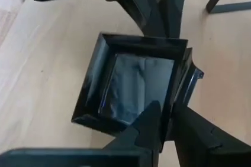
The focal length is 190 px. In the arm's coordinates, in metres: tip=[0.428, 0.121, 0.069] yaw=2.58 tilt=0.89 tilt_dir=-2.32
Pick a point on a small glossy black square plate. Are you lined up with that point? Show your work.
Small glossy black square plate: at (131, 87)
Where the gripper would land if lowered vertically: (165, 114)
Gap right in the image ~ -0.020 m
Gap up in the image ~ 0.017 m
Image right, in the arm's axes = (cos(yaw), sin(yaw)) = (cos(2.58), sin(2.58)) = (-0.846, 0.533)
Image up, in the arm's axes = (-sin(yaw), cos(yaw)) = (-0.533, -0.846)
Move = gap right * image right + gap up * image up = -0.020 * (-0.846, 0.533) + 0.017 * (-0.533, -0.846) = (0.008, -0.025) m
Goal = tip + move = (0.428, 0.121) + (0.008, -0.025) = (0.436, 0.096) m
Length of the move = sqrt(0.008**2 + (-0.025)**2) = 0.026 m
Lined up (within 0.02 m)? 0.026 >= 0.02, so no
